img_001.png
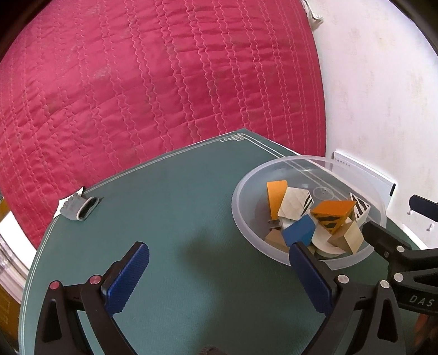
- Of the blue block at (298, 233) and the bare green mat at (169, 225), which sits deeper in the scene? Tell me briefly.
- The bare green mat sits farther back.
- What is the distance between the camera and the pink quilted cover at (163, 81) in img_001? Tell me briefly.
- Its depth is about 47.3 centimeters.
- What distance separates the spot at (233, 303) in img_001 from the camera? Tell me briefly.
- It's roughly 14.1 centimeters from the lens.
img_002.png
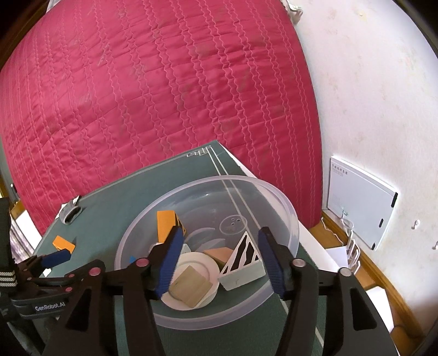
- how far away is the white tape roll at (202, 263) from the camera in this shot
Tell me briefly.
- The depth is 15.6 centimeters.
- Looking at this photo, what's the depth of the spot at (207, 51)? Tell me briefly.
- About 46.1 centimeters.
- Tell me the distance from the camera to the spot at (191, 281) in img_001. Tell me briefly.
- Around 17.3 centimeters.
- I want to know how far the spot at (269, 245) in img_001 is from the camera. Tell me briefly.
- It's 15.5 centimeters away.
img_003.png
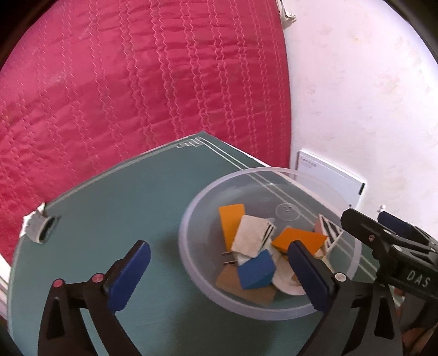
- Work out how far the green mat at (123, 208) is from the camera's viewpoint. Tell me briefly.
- The depth is 29.0 centimeters.
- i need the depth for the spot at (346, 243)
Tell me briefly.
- Close to 17.5 centimeters.
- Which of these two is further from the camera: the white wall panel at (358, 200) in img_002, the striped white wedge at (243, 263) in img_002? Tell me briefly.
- The white wall panel is more distant.
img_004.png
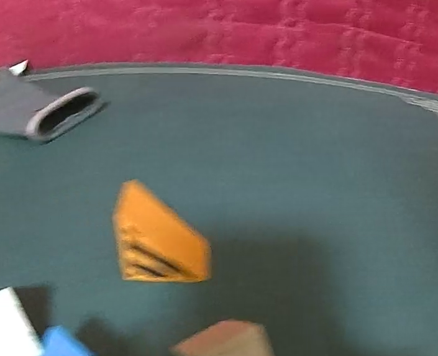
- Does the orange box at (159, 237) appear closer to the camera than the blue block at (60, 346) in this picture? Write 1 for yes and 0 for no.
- 0
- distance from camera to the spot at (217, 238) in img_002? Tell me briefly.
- Close to 20.8 centimeters.
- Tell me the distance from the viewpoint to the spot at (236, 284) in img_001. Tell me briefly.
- 16.0 centimeters from the camera.
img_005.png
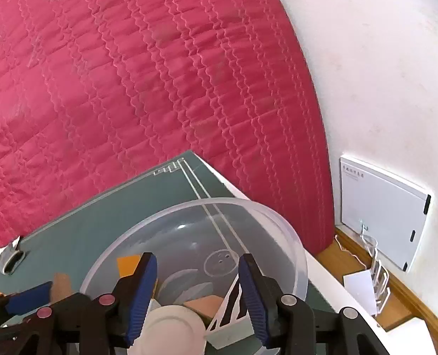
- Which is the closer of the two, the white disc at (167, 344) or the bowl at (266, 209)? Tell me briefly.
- The white disc.
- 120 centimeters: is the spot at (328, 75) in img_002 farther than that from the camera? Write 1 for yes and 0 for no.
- 0
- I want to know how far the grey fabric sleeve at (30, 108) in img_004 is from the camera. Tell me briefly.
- Close to 31.9 centimeters.
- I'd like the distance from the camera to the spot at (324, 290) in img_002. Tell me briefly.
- The depth is 6.1 centimeters.
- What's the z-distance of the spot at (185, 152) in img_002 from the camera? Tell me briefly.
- Estimated at 58.3 centimeters.
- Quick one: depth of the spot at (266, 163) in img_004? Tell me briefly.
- Somewhere near 29.7 centimeters.
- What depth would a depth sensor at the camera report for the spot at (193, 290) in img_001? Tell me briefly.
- Roughly 16.2 centimeters from the viewpoint.
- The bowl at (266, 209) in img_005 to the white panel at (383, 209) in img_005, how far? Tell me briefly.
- approx 65.4 centimeters
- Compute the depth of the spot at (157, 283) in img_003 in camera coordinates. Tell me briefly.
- It's roughly 17.4 centimeters from the lens.
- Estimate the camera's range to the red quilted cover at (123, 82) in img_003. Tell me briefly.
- Depth: 35.5 centimeters.
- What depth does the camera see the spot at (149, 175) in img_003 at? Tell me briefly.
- Roughly 37.3 centimeters from the viewpoint.
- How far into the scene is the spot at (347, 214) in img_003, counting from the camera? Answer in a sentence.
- The camera is 10.9 centimeters from the spot at (347, 214) in img_003.
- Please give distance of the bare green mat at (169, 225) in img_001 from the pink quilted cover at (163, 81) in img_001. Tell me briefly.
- Estimated: 45.6 centimeters.
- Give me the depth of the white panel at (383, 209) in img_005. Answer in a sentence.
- The camera is 59.3 centimeters from the white panel at (383, 209) in img_005.
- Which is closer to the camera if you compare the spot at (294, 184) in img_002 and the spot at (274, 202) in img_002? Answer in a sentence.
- The spot at (274, 202) in img_002 is closer to the camera.
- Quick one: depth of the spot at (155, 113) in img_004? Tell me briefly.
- The spot at (155, 113) in img_004 sits about 35.8 centimeters away.
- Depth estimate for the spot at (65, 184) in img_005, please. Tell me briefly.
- It's about 51.7 centimeters away.
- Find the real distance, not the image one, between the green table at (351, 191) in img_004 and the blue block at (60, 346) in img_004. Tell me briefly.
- Straight line: 22.7 centimeters.
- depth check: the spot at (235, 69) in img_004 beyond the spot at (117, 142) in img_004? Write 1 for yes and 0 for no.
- 1
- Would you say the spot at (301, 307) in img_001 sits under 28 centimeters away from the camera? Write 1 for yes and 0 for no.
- 1
